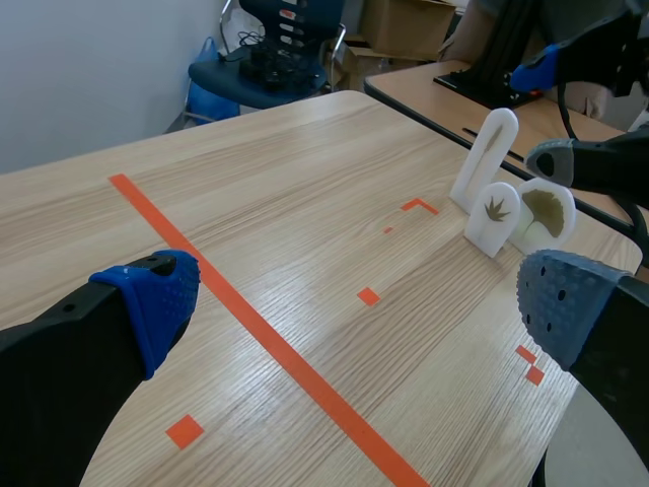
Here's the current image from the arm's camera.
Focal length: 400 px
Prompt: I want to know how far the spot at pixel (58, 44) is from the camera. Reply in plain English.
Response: Somewhere near 118.9 cm.

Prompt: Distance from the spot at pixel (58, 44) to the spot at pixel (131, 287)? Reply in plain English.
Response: Close to 148.8 cm.

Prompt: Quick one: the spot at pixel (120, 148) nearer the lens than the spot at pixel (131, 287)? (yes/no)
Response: No.

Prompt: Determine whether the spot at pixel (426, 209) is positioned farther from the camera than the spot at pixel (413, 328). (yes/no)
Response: Yes.

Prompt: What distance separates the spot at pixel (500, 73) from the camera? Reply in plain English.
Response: I'd say 93.8 cm.

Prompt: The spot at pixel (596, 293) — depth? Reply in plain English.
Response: Roughly 8.2 cm.

